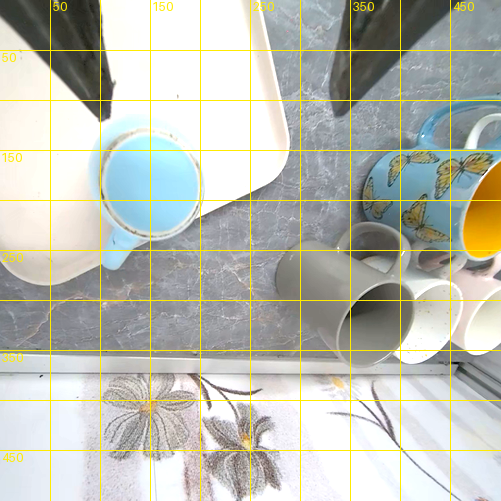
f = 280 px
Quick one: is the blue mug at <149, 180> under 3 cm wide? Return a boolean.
false

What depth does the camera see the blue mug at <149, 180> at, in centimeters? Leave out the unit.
15.8

